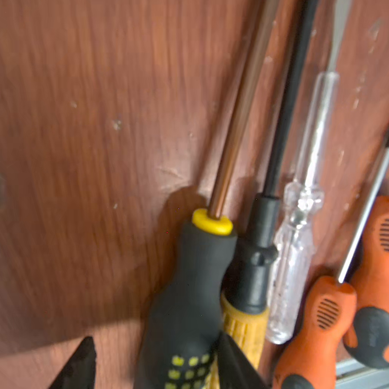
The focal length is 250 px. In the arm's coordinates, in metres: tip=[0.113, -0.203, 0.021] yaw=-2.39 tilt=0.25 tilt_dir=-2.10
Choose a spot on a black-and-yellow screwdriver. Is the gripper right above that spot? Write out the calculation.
Black-and-yellow screwdriver: pixel (192, 280)
Spot straight below the gripper: (156, 345)
Offset right in the image ~ 0.013 m
Offset up in the image ~ 0.025 m
Image right, in the arm's axes = (cos(yaw), sin(yaw)) = (cos(-2.39), sin(-2.39)) = (-0.731, -0.683)
Image up, in the arm's axes = (-sin(yaw), cos(yaw)) = (0.683, -0.731)
Move = offset right * image right + offset up * image up = 0.013 * (-0.731, -0.683) + 0.025 * (0.683, -0.731) = (0.008, -0.027) m
Target = tip + move = (0.113, -0.203) + (0.008, -0.027) = (0.121, -0.230) m
Length of the move = sqrt(0.008**2 + (-0.027)**2) = 0.028 m
Lined up (within 0.02 m)? 0.028 >= 0.02, so no
